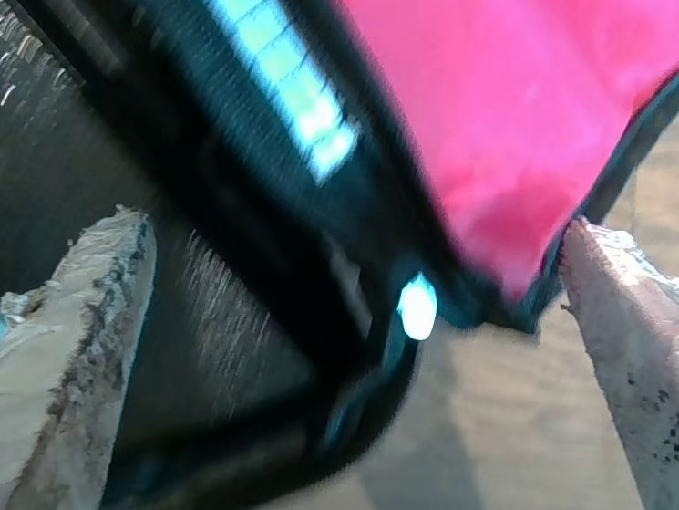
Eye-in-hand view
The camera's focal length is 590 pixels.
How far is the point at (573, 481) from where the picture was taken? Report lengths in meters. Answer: about 0.400 m
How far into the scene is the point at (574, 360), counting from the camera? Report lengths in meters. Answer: about 0.337 m
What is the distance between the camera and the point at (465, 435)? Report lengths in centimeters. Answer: about 38.4 cm
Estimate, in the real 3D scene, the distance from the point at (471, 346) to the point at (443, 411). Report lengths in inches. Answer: about 2.3 in
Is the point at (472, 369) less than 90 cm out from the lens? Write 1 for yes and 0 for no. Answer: 1
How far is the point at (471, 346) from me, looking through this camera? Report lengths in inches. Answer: about 13.3 in
